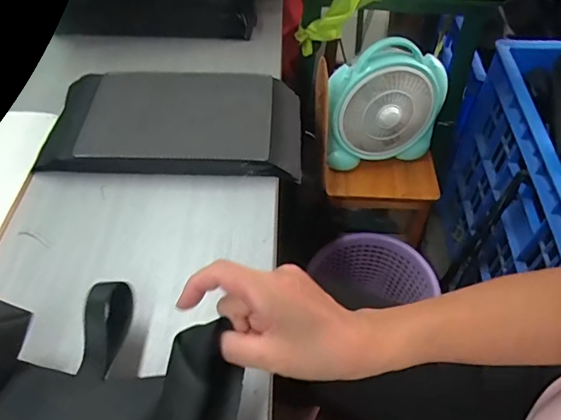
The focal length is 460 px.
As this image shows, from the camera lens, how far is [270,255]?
0.467 m

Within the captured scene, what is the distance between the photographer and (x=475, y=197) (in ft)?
3.463

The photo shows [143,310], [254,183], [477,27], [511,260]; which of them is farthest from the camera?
[477,27]

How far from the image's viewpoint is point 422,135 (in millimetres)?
924

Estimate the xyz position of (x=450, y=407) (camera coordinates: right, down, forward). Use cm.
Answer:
(16.5, 19.3, 45.2)

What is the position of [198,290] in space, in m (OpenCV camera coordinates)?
(-0.057, 0.056, 0.325)

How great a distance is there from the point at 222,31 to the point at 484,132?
0.625 meters

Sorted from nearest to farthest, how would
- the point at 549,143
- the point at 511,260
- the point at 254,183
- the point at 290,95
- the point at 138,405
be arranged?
the point at 138,405 → the point at 254,183 → the point at 290,95 → the point at 549,143 → the point at 511,260

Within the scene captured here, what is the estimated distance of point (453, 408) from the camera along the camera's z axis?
451mm

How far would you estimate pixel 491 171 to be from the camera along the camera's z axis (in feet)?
3.208

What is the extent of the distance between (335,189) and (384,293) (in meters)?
0.280

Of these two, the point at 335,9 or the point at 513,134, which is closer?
the point at 335,9

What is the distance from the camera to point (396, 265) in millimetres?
1012

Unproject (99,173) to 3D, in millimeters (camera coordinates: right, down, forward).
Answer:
(-205, -41, 528)

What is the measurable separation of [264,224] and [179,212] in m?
0.095

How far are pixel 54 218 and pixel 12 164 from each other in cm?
10.4

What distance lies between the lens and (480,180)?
1026mm

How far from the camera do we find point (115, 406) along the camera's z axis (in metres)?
0.339

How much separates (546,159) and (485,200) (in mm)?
264

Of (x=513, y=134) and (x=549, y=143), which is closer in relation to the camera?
(x=549, y=143)

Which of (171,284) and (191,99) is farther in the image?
(191,99)

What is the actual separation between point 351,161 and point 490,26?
658mm

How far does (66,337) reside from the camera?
415 millimetres
